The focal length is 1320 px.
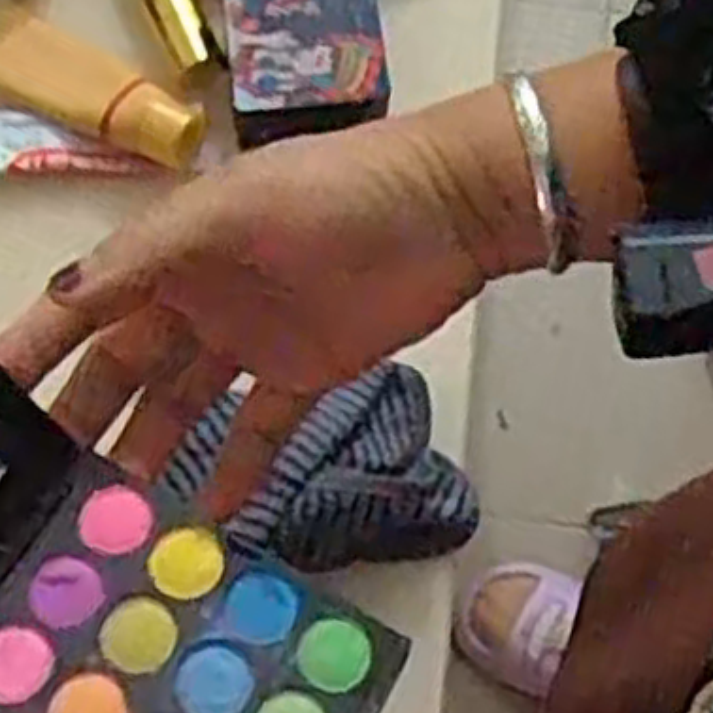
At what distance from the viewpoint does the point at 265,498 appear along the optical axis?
509 mm

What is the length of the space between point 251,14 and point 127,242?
24.4 cm

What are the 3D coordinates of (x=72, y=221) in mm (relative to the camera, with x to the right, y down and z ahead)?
(-128, -61, 593)

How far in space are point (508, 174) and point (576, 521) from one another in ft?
3.211

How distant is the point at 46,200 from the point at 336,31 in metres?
0.150

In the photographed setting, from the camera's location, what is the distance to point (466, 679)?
1.284m

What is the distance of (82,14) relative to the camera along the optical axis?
0.596 meters

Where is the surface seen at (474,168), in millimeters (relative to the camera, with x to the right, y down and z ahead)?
(34, -54, 375)

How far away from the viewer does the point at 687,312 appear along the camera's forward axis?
1.160 ft

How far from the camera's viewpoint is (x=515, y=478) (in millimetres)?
1315

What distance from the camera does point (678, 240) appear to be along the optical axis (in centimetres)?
35.8

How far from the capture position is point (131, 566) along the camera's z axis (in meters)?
0.371

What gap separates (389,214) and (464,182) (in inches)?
0.93

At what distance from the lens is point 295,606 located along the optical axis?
370 millimetres

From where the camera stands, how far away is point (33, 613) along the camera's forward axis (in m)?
0.364

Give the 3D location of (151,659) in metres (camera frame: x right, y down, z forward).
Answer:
(-0.054, 0.078, 0.360)
